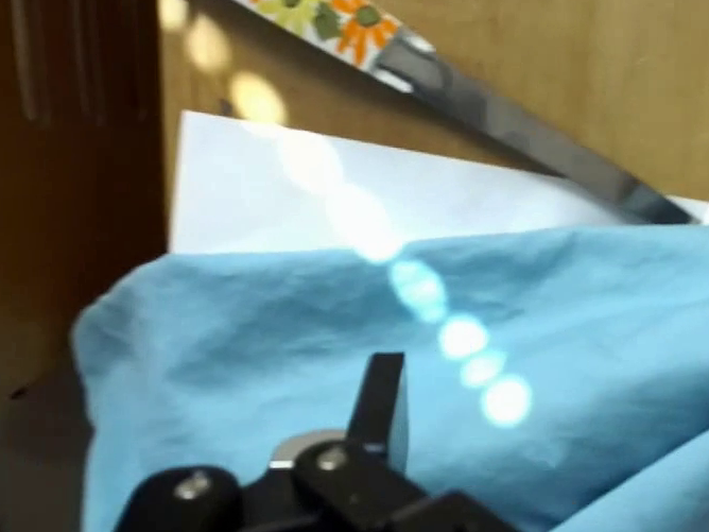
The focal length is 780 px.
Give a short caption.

Blue cloth and floral-handled utensil

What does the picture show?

A blue cloth lies over a white sheet on a wooden surface, with a flower-patterned utensil beside it and a black gripper at the bottom edge.

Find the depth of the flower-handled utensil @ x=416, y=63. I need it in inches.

From the lens, the flower-handled utensil @ x=416, y=63 is about 9.9 inches away.

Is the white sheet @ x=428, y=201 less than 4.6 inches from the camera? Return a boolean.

false

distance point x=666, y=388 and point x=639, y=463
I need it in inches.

The estimated distance from point x=639, y=463 to point x=666, y=388 is 1.0 inches.

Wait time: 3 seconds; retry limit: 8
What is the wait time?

3 seconds

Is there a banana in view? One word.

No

